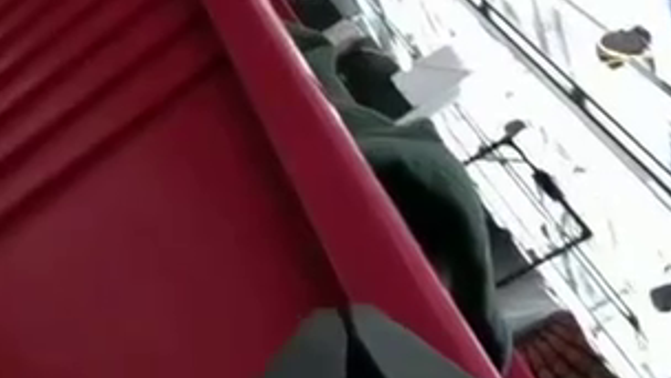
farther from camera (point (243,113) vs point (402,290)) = point (243,113)
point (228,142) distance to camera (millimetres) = 197
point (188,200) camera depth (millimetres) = 192
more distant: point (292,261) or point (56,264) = point (56,264)
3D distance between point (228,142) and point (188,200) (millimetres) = 20
